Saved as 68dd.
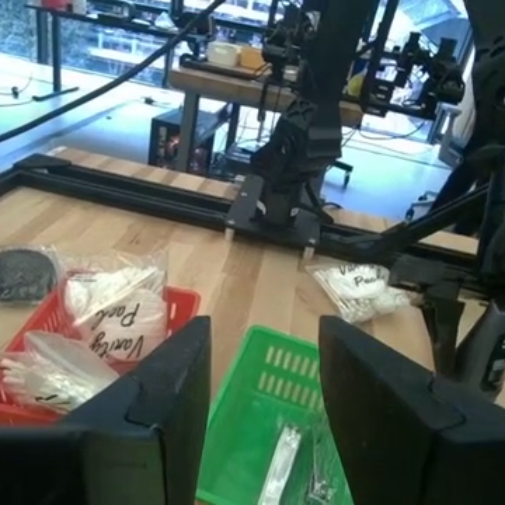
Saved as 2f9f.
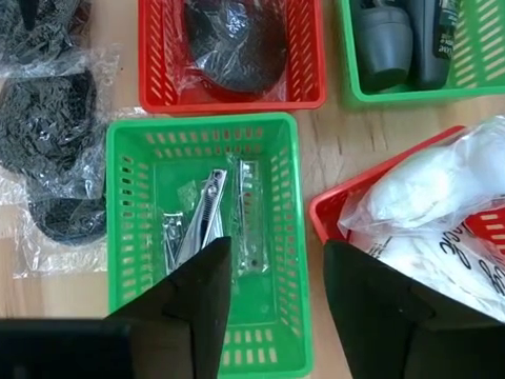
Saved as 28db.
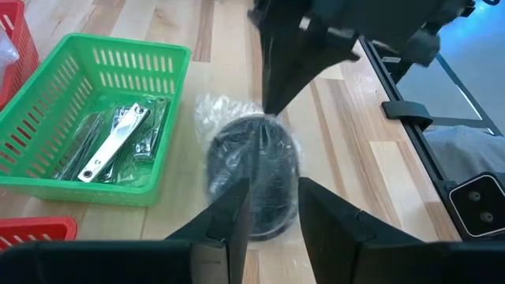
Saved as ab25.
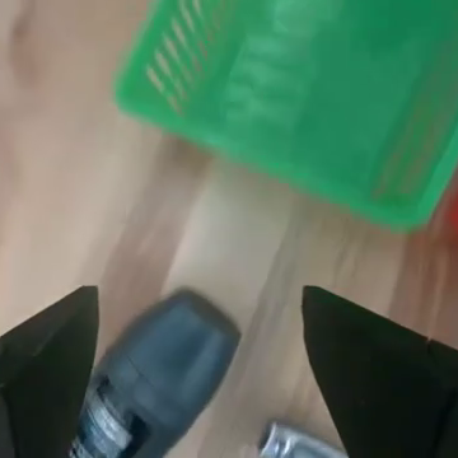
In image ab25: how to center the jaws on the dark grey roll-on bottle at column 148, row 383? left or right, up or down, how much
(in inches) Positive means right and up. (-0.7, -1.9)
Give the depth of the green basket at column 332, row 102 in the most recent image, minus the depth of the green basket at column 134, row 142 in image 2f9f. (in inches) -1.3
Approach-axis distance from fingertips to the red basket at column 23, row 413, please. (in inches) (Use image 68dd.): 4.4
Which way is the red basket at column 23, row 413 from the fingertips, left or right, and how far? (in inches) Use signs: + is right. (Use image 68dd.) -5.0
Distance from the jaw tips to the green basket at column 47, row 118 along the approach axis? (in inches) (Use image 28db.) 4.0
